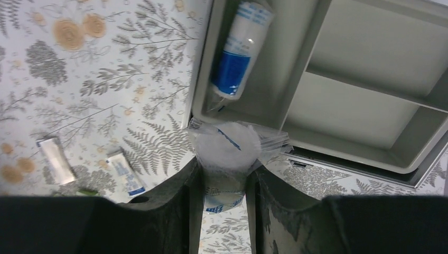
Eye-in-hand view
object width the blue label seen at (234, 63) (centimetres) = 2.4
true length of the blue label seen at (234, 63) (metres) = 0.035
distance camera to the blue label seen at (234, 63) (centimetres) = 20.0
